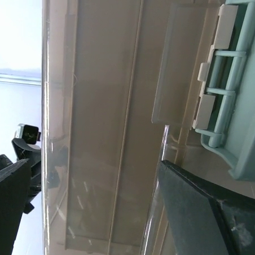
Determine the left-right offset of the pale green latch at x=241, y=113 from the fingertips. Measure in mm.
right: 72
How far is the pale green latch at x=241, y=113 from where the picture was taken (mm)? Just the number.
106
